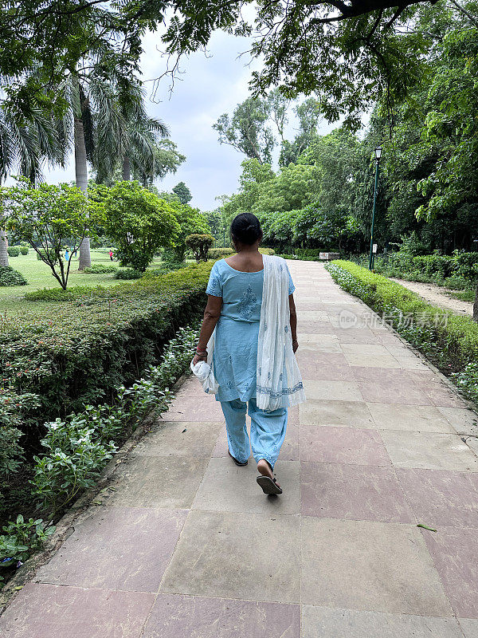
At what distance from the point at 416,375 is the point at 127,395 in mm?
3343

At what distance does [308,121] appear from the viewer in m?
45.2

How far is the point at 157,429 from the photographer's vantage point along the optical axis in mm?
3414

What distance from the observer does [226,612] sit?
5.51ft

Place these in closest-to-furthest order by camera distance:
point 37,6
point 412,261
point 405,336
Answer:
point 37,6 → point 405,336 → point 412,261

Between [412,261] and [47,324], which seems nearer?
[47,324]

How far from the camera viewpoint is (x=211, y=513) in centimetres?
231

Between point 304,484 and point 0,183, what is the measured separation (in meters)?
19.3

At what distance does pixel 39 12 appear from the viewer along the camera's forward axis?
500 centimetres

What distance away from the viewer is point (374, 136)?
1888 cm

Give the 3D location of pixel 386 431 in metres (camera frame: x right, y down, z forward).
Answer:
(1.23, 0.94, 3.37)

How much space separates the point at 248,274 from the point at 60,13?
470 centimetres

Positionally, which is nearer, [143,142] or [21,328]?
[21,328]

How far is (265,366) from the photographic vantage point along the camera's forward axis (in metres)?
2.47

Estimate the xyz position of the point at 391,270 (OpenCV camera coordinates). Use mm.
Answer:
(6861, -2168, 18234)

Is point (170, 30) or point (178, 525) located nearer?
point (178, 525)

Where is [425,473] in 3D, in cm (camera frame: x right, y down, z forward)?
(126, 104, 275)

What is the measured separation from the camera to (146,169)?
27312 millimetres

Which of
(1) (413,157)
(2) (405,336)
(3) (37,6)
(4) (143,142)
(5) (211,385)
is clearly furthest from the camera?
(4) (143,142)

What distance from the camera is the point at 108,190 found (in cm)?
1689

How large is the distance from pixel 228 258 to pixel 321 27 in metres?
6.12

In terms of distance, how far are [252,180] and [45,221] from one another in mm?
32499

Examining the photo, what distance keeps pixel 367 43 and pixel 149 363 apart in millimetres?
5828
